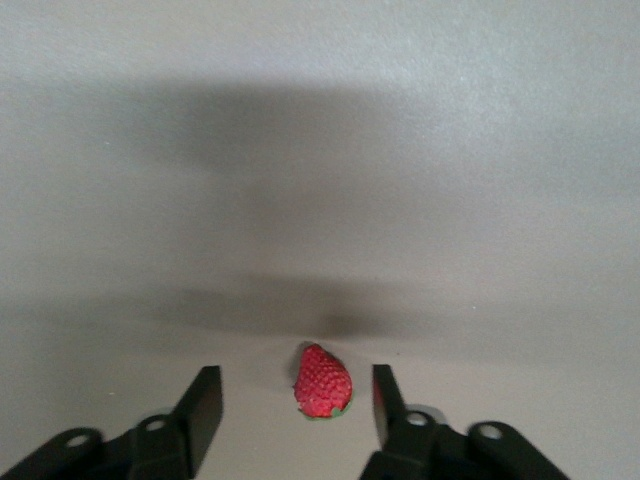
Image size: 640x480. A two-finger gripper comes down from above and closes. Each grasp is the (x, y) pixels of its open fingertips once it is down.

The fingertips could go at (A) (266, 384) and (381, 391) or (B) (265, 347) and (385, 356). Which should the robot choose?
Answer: A

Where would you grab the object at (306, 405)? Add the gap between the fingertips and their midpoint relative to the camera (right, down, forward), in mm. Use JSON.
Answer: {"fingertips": [[276, 370], [373, 377]], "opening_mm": 53, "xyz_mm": [1, 72, 210]}

